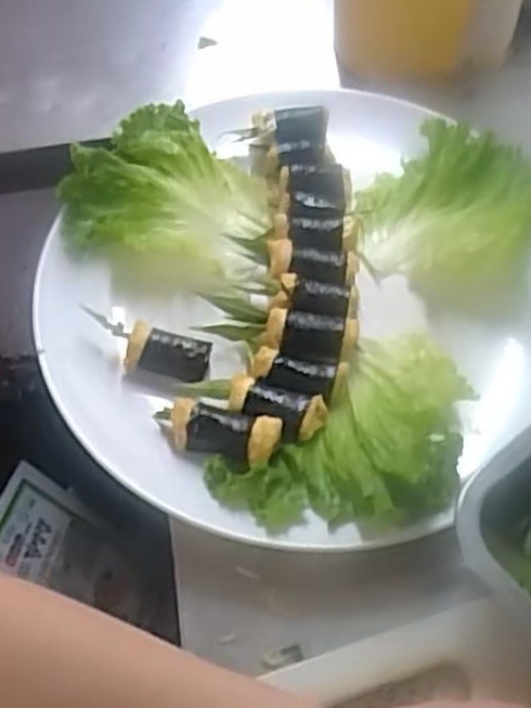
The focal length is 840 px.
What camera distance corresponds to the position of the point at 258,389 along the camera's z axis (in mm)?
500

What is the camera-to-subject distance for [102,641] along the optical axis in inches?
14.03

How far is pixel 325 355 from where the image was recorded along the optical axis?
0.513 m

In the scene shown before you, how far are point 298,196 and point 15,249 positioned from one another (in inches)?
14.26

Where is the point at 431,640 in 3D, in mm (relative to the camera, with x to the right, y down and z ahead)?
(83, 140, 445)

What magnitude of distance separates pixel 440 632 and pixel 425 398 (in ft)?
0.417

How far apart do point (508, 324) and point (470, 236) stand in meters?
0.073

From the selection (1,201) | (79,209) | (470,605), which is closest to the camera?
(470,605)

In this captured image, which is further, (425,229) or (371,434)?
(425,229)

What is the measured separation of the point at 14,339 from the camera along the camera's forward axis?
95.5 centimetres

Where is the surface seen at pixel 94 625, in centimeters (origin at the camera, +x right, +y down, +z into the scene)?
(-6.8, 10.6, 36.1)

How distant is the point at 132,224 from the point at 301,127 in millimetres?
145

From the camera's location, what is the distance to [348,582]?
1.590 feet

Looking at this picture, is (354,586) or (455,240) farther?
(455,240)

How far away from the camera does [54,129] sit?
715 millimetres

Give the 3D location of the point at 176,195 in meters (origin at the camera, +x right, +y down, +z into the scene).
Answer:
(-0.062, -0.110, 0.573)

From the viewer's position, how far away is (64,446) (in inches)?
40.18

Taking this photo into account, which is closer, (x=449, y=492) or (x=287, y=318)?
(x=449, y=492)

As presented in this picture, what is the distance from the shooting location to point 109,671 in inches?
13.69

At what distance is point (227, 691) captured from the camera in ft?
1.218

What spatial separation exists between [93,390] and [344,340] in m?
0.153

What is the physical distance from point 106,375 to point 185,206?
5.16 inches

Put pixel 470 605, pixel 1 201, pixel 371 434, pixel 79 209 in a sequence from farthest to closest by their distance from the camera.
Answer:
pixel 1 201 > pixel 79 209 > pixel 371 434 > pixel 470 605
